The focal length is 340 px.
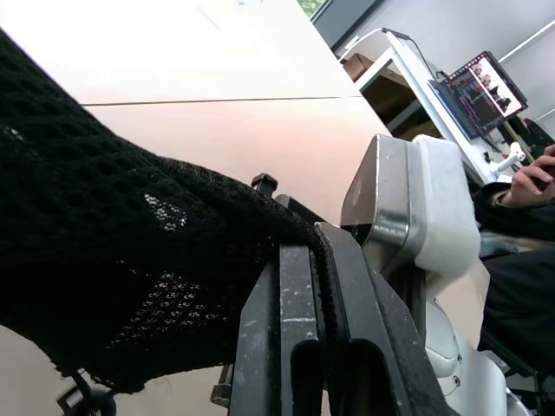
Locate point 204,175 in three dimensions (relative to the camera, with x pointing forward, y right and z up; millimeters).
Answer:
(77, -17, 8)

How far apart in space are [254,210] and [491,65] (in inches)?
61.43

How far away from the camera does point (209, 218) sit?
7.5 centimetres

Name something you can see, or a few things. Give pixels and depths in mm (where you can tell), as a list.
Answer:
- black drawstring pouch [131,261]
- person [520,217]: 835 mm

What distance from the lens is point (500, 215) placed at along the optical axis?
0.857m

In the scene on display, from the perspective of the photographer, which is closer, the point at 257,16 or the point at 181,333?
the point at 181,333

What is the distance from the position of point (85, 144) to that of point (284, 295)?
0.044 metres

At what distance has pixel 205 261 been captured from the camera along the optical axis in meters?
0.082

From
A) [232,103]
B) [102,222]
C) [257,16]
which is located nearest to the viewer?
[102,222]

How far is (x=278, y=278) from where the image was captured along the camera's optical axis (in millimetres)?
67

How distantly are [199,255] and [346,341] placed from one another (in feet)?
0.126

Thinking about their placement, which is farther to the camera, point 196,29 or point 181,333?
point 196,29

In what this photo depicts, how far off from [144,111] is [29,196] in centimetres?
21.4

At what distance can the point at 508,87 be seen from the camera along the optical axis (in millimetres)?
1259

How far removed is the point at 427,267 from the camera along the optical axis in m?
0.105

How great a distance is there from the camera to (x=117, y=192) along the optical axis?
63 millimetres

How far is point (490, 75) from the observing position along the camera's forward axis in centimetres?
129.0

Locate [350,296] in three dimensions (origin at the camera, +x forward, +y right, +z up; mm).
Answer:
(63, 13, -16)
